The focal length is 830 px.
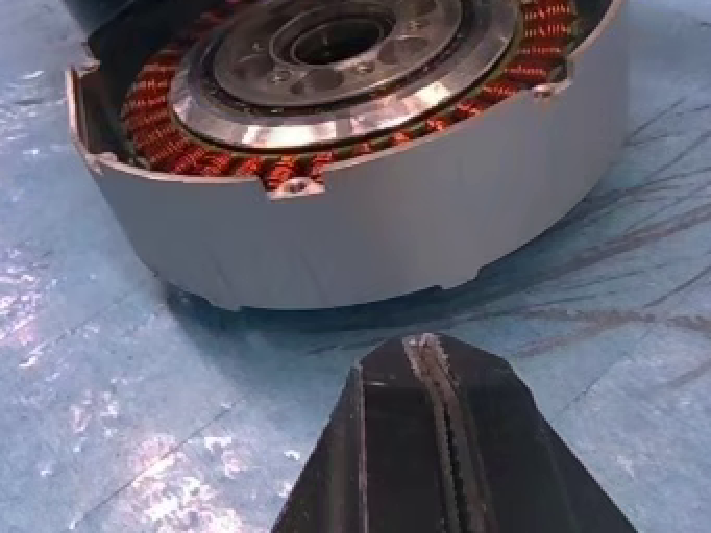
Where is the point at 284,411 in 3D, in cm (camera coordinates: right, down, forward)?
(-1.1, 2.2, 12.3)

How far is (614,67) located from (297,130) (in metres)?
0.047

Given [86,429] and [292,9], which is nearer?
[86,429]

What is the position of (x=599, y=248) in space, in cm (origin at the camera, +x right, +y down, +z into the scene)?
(3.9, -0.3, 13.3)

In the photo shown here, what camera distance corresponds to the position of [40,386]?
136 mm

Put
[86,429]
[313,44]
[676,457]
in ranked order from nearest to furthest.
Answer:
[676,457] → [86,429] → [313,44]

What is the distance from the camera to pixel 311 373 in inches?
4.99

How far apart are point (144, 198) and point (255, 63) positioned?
3.8 centimetres

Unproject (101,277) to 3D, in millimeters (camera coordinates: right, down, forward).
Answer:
(-48, 2, 154)

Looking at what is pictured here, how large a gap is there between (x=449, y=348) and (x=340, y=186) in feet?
0.094

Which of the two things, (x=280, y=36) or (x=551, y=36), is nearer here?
(x=551, y=36)

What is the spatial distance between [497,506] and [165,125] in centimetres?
9.3

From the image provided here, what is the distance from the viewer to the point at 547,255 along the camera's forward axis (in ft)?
0.443

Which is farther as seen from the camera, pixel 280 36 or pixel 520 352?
pixel 280 36

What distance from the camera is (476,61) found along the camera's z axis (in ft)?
0.414

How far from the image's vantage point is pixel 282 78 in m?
0.137

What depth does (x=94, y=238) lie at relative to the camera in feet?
0.535

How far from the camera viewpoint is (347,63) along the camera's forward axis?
13.5 centimetres

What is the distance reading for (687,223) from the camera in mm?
133

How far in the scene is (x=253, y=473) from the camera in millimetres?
116

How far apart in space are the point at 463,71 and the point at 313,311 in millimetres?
45

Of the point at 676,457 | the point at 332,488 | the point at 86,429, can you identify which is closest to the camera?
the point at 332,488

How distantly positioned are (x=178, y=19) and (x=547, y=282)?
0.089 meters
